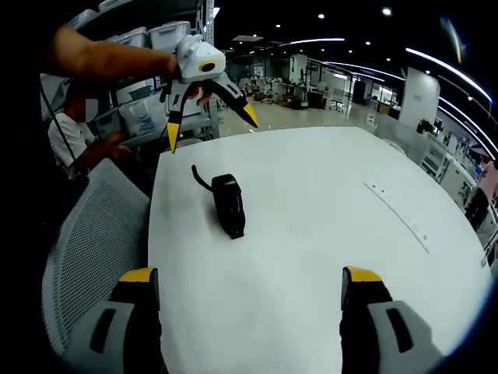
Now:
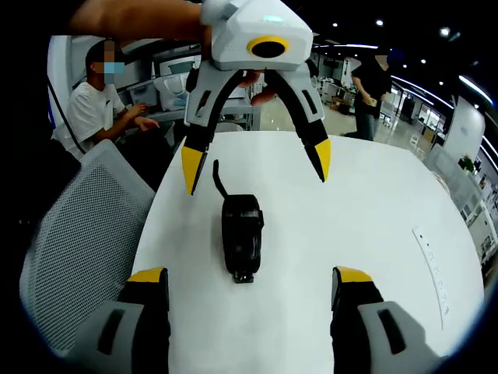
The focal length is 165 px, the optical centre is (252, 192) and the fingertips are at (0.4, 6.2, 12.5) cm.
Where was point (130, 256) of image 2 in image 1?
[141, 249]
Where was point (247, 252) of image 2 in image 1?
[235, 209]
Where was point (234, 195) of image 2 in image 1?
[218, 177]
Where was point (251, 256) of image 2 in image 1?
[237, 211]
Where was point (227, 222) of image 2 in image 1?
[217, 192]
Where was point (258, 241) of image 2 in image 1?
[240, 201]
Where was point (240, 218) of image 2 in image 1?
[224, 186]
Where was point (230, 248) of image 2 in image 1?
[223, 209]
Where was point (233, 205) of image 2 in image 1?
[219, 181]
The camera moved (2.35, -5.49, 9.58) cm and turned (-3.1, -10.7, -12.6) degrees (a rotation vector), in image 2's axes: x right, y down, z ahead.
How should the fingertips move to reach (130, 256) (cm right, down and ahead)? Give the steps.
Match in image 1: (141, 249)
Lens distortion: too large to triangulate
Estimated depth ≈ 22.0 cm
Right of the camera ≈ -21.9 cm
Down from the camera ≈ 11.5 cm
From the fingertips = (right, down, depth) - fingertips = (-21.9, 11.5, 22.0) - (0.4, 6.2, 12.5) = (-22.3, 5.3, 9.5) cm
If I closed now, would that point be between the fingertips? no
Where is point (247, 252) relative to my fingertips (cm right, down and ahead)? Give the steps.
Match in image 1: (235, 209)
Lens distortion: small
Corrected for the turn = (235, 209) rotated by (3.1, 10.7, 12.6) degrees = (263, 199)
Parallax in y = 199 - 252 = -53 px
Pixels from centre = 199 - 192 = 7 px
Depth = (focal length × move down - pixels from centre × move ahead) / parallax = (165 × (-5.49) - 7 × 9.58) / (-53) = (-905.85 - 67.06) / (-53) = -972.91 / (-53) = 18.4 cm
Right of the camera ≈ -0.5 cm
Down from the camera ≈ 7.0 cm
From the fingertips = (right, down, depth) - fingertips = (-0.5, 7.0, 18.4) - (0.4, 6.2, 12.5) = (-0.9, 0.8, 5.9) cm
If I closed now, would that point be between the fingertips? no
